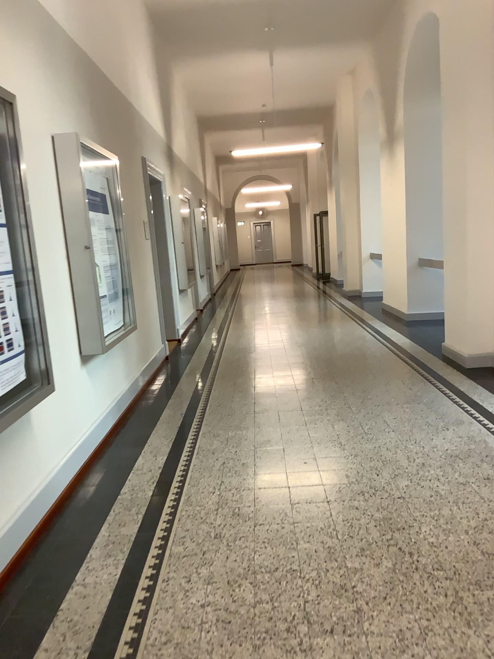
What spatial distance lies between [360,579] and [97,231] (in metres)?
3.05

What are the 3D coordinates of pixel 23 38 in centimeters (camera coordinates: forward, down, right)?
(316, -166, -129)

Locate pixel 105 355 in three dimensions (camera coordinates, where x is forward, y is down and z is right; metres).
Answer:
(4.33, 0.22, -1.12)

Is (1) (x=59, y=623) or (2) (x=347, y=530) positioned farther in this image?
(2) (x=347, y=530)

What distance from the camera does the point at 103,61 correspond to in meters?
4.89

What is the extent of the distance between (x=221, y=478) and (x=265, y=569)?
98cm

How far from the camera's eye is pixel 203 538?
8.87 ft

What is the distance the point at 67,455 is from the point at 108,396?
3.42ft

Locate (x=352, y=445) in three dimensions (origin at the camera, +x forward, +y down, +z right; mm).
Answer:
(3721, 797, 708)

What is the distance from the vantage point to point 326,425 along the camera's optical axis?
13.6ft

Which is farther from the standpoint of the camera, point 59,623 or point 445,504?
point 445,504

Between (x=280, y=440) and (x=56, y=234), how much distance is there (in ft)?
6.72

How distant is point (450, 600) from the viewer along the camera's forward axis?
83.7 inches

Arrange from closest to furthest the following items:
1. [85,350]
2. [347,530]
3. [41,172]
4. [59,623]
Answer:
[59,623] → [347,530] → [41,172] → [85,350]

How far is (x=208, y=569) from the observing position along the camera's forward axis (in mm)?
2443

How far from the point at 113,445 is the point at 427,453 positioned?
2218mm

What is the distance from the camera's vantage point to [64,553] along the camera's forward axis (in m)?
2.64

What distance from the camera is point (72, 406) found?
11.6 feet

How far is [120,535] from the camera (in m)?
2.78

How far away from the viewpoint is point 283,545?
8.46 ft

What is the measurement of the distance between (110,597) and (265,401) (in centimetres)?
266

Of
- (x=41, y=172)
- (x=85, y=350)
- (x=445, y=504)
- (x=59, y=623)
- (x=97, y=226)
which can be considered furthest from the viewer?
(x=97, y=226)

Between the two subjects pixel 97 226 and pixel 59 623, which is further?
pixel 97 226
